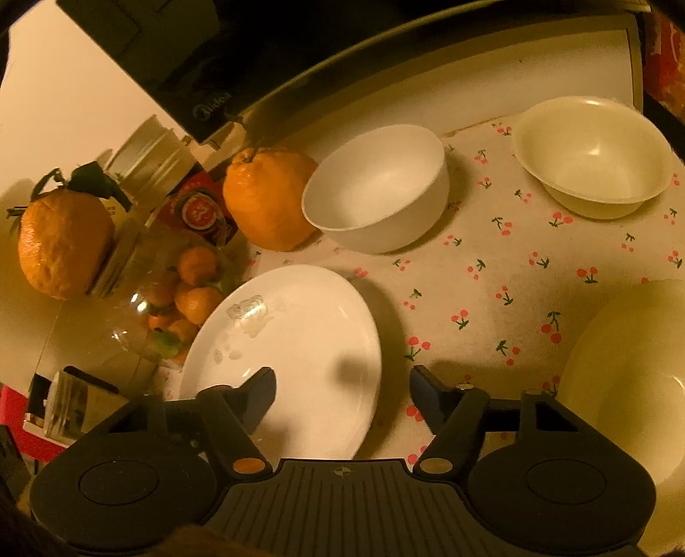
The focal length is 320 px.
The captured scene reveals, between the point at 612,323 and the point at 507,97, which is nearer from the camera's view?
the point at 612,323

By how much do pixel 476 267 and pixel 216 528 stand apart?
0.20m

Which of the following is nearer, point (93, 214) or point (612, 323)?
point (612, 323)

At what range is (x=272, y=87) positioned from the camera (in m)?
0.21

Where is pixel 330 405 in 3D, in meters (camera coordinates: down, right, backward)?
(0.071, -0.009, -0.199)

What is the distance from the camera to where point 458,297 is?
19.4cm

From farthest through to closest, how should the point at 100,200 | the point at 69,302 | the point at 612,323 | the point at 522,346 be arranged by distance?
the point at 69,302, the point at 100,200, the point at 522,346, the point at 612,323

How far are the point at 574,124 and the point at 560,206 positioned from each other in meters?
0.07

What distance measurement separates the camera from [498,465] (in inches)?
2.09

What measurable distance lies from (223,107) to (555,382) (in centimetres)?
31.3

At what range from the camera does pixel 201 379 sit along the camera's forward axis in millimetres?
252

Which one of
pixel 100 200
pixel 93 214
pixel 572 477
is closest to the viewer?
pixel 572 477

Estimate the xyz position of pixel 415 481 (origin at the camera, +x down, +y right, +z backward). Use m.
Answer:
(0.035, 0.014, -0.052)

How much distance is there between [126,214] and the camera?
0.25 metres

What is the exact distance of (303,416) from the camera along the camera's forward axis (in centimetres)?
20.5

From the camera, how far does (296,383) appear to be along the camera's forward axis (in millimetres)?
220

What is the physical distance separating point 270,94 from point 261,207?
3.87 inches

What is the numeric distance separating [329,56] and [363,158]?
0.10 metres

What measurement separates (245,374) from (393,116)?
0.28 metres

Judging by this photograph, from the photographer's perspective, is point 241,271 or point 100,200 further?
point 241,271

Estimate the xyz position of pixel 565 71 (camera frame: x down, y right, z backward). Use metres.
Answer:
(-0.227, 0.225, -0.201)

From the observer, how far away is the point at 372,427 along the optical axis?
18.2cm

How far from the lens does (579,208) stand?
0.16 m
